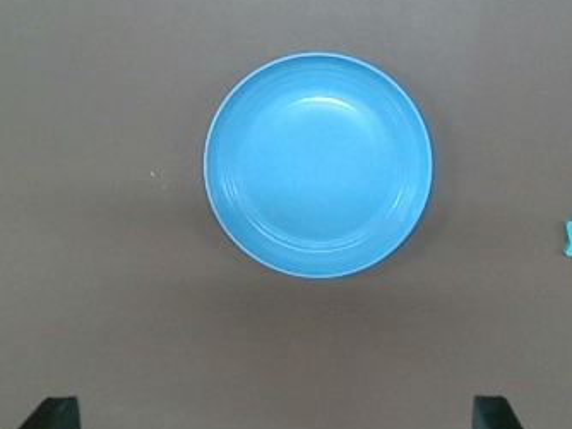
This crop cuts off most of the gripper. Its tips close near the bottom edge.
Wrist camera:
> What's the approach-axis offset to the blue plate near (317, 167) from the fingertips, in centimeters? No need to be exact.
43 cm
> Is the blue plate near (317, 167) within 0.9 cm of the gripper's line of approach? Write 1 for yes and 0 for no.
0
